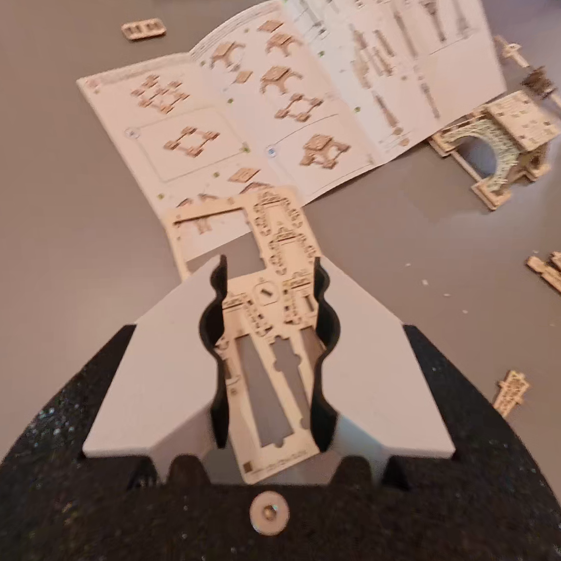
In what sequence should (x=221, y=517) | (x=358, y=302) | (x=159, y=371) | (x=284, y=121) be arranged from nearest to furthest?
(x=221, y=517), (x=159, y=371), (x=358, y=302), (x=284, y=121)

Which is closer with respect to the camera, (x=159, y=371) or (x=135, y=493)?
(x=135, y=493)

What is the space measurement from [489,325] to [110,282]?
247 mm

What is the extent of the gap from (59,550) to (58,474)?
0.050ft

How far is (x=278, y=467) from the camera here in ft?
0.535

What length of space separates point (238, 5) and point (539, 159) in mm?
293

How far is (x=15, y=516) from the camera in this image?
5.0cm

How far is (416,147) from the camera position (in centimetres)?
27.6

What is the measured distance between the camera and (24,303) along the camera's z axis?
170mm

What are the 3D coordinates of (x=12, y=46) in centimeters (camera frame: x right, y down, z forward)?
(-19.5, -16.9, 23.3)

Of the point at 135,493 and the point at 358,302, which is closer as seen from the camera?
the point at 135,493

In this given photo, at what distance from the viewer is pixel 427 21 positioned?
0.284m

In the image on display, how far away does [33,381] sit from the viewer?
0.157 meters

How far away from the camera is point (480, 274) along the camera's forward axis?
0.238m

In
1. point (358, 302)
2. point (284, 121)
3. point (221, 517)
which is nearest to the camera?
point (221, 517)

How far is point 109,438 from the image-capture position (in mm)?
62

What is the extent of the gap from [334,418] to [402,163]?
0.248m

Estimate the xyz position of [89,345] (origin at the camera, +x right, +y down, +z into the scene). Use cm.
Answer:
(-10.3, 3.6, 16.9)

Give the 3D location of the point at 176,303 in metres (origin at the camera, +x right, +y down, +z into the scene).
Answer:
(-0.034, 0.008, 0.103)

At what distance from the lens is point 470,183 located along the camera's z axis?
27.2cm

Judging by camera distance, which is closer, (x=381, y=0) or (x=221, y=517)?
(x=221, y=517)

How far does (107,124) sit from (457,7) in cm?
31.5

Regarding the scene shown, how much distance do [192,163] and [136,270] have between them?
0.087 m
